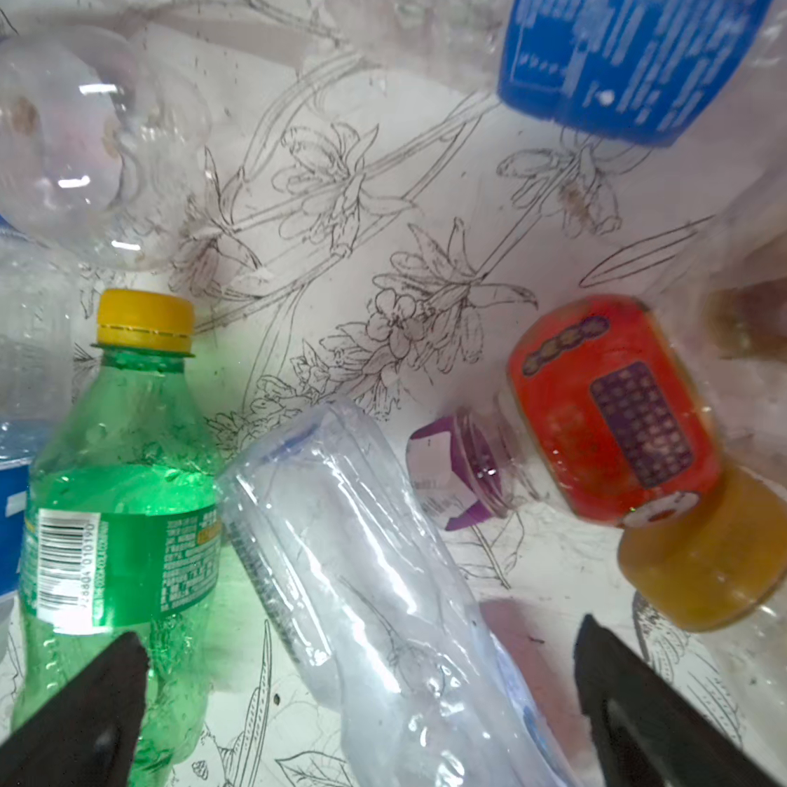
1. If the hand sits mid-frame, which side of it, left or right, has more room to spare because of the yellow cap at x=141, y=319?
right
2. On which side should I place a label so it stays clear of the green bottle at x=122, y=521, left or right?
right
